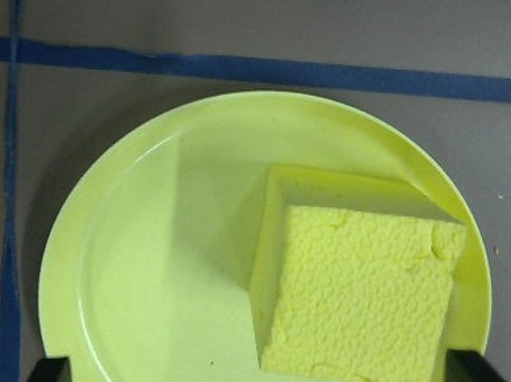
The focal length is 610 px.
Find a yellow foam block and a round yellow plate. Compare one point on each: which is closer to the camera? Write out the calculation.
Yellow foam block: pixel (356, 251), depth ~ 20.9 cm
Round yellow plate: pixel (149, 257), depth ~ 26.5 cm
Compare the depths: 20.9 < 26.5
Answer: yellow foam block
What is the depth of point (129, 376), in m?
0.28
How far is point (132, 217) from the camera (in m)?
0.26
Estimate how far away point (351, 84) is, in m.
0.25
